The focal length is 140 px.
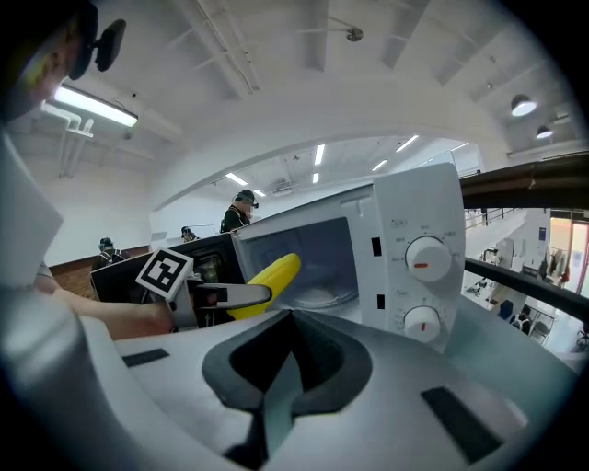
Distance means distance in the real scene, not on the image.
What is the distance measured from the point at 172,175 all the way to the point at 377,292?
3185 mm

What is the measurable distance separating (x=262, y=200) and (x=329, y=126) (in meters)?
4.634

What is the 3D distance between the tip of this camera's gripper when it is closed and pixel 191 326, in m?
0.130

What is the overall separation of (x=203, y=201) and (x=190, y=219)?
2.854 feet

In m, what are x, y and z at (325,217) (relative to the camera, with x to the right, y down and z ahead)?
(0.042, -0.028, 0.183)

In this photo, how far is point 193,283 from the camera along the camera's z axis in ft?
0.505

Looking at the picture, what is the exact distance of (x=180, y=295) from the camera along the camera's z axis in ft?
0.439

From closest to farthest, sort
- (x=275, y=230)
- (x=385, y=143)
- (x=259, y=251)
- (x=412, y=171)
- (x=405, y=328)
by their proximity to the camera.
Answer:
(x=412, y=171)
(x=405, y=328)
(x=275, y=230)
(x=259, y=251)
(x=385, y=143)

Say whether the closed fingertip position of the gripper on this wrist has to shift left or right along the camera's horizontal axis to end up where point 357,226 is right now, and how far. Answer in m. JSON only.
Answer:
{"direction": "right", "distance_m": 0.086}

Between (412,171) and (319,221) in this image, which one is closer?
(412,171)

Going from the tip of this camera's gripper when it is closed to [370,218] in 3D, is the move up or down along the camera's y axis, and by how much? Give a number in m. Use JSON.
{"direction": "up", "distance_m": 0.076}

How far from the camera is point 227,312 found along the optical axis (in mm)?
182

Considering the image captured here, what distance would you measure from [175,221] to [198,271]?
3510 millimetres

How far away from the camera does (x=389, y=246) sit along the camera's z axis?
0.425 feet

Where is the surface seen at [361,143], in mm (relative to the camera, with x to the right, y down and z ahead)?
(1885, -2657, 3241)

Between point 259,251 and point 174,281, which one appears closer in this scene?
point 174,281

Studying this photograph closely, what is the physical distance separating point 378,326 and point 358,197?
184 mm

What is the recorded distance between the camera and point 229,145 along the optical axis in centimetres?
177.6

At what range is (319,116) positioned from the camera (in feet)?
5.264

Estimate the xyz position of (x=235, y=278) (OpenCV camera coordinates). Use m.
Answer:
(-0.159, 0.107, 0.352)

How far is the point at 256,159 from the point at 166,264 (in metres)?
2.105

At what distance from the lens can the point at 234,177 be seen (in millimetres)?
3918

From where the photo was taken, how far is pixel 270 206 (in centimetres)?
581.3

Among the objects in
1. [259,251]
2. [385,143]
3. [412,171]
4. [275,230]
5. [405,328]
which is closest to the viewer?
[412,171]

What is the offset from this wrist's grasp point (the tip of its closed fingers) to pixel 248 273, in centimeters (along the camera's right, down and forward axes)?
(-11.8, 4.3, 25.7)

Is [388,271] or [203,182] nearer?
[388,271]

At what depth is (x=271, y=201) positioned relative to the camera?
19.100 feet
